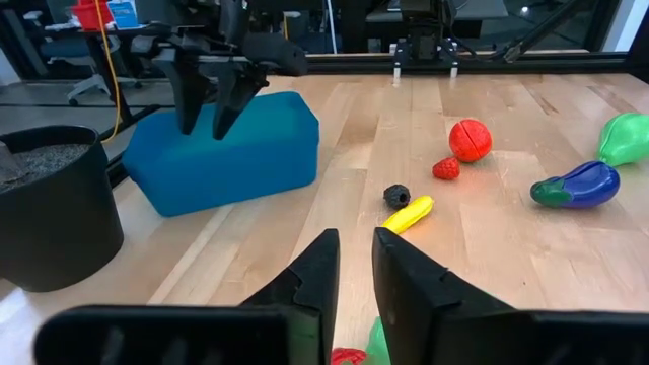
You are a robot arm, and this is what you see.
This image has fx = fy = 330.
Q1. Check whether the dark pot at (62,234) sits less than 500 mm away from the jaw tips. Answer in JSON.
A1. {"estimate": true}

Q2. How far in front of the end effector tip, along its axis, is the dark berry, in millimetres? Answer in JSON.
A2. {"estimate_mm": 184}

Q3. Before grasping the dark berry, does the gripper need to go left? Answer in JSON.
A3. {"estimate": false}

